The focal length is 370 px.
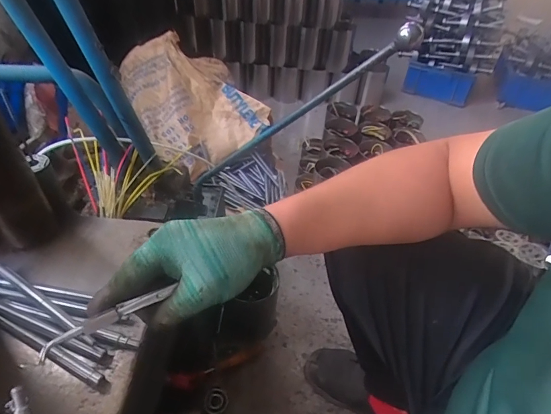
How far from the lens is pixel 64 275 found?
441mm

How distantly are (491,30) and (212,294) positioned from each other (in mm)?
1611

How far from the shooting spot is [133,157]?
25.29 inches

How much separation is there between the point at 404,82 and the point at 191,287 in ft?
5.221

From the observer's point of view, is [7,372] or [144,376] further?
[144,376]

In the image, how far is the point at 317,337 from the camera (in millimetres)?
869

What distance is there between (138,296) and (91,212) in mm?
397

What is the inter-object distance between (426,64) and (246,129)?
0.941 meters

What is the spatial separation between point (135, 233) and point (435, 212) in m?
0.370

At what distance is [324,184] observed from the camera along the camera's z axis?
385 millimetres

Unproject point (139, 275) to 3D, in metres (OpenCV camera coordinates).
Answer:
(-0.110, 0.055, 0.303)

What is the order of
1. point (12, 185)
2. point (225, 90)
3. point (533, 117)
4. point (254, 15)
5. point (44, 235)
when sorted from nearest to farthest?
point (533, 117) < point (12, 185) < point (44, 235) < point (225, 90) < point (254, 15)

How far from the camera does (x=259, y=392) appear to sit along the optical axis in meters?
0.763

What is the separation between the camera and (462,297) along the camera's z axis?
0.445m

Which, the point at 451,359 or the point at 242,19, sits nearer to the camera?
the point at 451,359

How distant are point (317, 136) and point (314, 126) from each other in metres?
0.088

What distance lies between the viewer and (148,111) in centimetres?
103.2

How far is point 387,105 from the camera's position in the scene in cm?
176.9

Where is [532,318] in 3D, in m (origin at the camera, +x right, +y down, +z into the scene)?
(0.200, 0.087, 0.290)

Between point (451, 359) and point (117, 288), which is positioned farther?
point (451, 359)

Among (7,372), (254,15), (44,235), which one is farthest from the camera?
(254,15)

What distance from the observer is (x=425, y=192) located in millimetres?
398

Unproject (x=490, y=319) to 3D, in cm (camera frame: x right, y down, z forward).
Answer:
(24.6, 12.9, 42.9)
